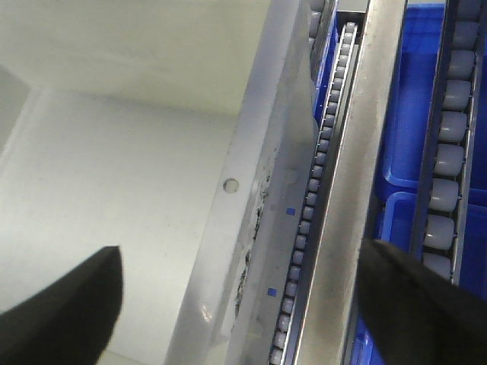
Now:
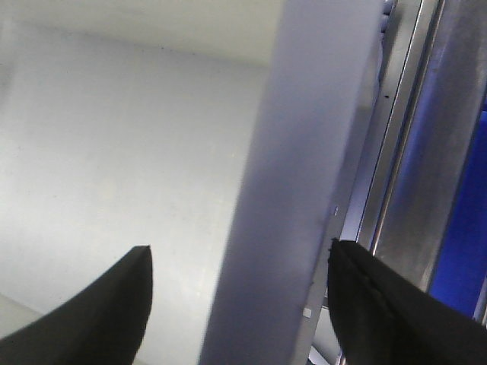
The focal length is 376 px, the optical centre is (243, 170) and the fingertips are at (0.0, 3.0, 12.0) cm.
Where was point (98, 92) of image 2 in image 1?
[113, 136]
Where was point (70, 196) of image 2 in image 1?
[79, 215]
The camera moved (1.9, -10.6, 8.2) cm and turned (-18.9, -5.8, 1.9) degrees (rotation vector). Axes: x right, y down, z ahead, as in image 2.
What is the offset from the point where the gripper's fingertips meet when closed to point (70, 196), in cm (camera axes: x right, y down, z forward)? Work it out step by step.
Match in image 1: (79, 215)
Lens distortion: small
Without the rotation = (79, 215) rotated by (18.9, 5.8, -1.9) degrees = (120, 95)
Disparity in y = 95 - 196 = -101 px
Pixels from centre = 95 - 170 = -75 px
Depth = (focal length * move down - pixels from centre * move ahead) / disparity = (376 * (-10.6) - (-75) * 8.2) / (-101) = (-3985.6 - (-615)) / (-101) = -3370.6 / (-101) = 33.4 cm
Right of the camera = (x - centre x) * depth / focal length = (70 - 243) * 33.4 / 376 = -15.4 cm
Down from the camera = (y - centre y) * depth / focal length = (196 - 170) * 33.4 / 376 = 2.3 cm
Offset = (right, down, depth) - fingertips = (-15.4, 2.3, 33.4) - (0.0, 3.0, 12.0) = (-15.4, -0.7, 21.4) cm
Between the fingers? no
